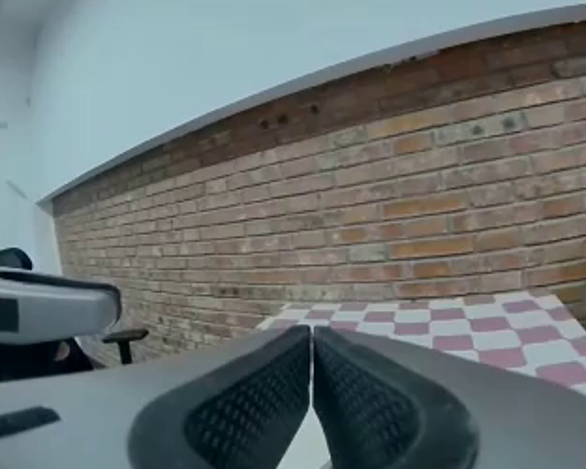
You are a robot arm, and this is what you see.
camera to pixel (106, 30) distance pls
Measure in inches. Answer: 44.9 in
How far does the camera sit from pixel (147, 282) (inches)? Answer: 56.3 in
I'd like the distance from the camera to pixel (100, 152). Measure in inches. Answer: 49.6 in
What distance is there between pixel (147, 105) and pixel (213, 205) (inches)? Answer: 19.6 in
